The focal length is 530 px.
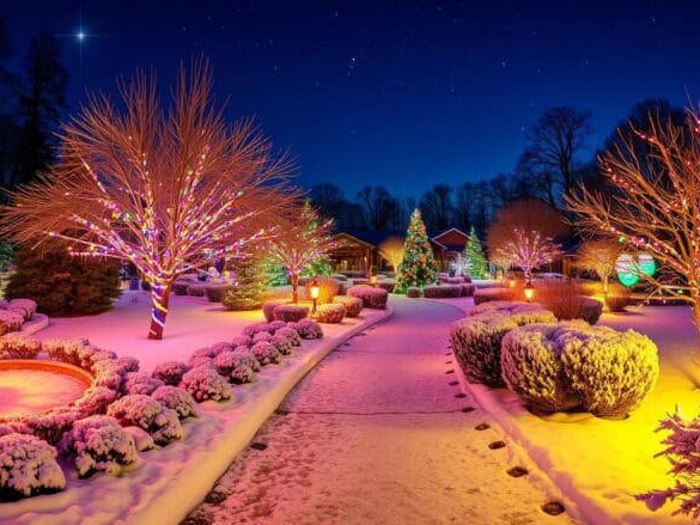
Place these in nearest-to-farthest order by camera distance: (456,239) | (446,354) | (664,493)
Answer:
(664,493)
(446,354)
(456,239)

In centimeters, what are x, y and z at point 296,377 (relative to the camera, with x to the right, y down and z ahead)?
(-90, 194, 900)

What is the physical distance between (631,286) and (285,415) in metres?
26.8

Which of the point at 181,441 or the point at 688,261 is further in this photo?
the point at 688,261

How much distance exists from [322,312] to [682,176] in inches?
420

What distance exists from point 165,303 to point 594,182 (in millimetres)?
30374

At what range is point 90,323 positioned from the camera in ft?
53.1

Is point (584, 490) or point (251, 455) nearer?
point (584, 490)

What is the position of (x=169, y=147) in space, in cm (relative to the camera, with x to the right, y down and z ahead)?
(-458, -292, 1374)

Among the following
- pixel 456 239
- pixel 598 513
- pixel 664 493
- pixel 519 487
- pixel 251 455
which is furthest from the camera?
pixel 456 239

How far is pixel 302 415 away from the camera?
705 cm

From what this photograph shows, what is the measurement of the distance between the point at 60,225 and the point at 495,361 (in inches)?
455

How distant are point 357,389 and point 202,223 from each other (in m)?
6.76

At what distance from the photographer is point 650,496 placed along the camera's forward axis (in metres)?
3.24

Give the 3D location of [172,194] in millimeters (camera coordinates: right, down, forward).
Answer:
(-4174, -1613, 12763)

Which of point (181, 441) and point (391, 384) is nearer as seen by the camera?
point (181, 441)

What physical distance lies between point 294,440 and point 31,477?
107 inches

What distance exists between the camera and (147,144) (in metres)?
12.5

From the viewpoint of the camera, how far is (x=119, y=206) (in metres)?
13.0

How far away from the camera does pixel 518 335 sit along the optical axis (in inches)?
262

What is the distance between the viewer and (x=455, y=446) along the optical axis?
5691 mm

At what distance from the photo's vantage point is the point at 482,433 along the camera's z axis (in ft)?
20.1

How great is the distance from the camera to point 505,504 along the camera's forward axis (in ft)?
14.1
